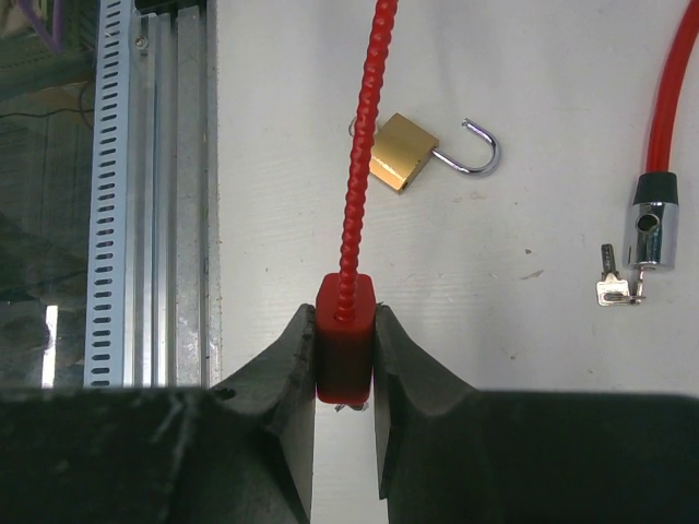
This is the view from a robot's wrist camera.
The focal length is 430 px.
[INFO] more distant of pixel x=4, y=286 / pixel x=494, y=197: pixel x=4, y=286
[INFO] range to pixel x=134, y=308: 35.3cm
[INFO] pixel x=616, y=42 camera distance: 29.8cm
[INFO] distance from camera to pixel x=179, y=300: 34.6cm
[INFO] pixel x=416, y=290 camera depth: 30.2cm
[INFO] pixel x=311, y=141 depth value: 33.8cm
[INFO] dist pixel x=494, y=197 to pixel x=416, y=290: 8.6cm
